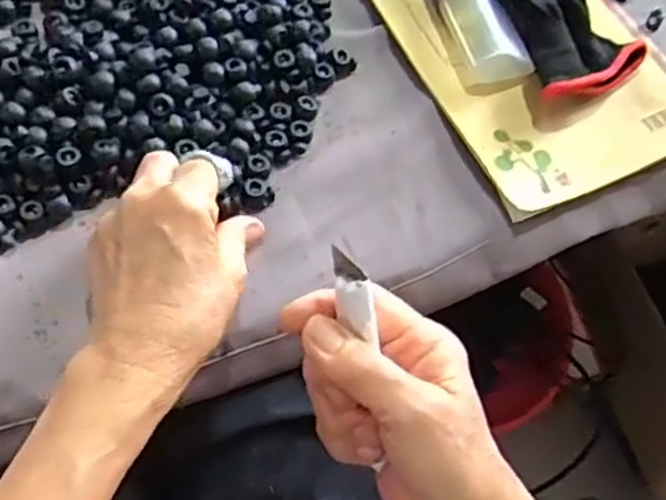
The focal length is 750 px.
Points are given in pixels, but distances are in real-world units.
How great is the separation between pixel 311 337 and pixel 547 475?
0.593 m

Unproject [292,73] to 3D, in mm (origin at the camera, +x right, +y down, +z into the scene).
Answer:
(-26, -107, 447)

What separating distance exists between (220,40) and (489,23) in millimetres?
165

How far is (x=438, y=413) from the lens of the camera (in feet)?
0.957

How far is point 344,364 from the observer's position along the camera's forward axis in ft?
0.990

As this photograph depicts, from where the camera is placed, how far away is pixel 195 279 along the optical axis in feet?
1.063

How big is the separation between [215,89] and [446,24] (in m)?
0.155

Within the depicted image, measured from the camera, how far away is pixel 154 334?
1.025ft

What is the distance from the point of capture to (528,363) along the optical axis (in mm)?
813

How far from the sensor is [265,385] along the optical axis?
0.393 meters

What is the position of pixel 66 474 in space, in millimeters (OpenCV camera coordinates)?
(-100, 83, 278)

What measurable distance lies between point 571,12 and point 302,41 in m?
0.167

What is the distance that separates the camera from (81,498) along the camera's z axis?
28.1cm

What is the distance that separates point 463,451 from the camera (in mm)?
296

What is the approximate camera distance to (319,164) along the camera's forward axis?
1.435 ft

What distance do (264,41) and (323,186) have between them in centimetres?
10.0

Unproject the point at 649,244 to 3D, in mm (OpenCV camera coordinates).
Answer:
(403, -9, 999)
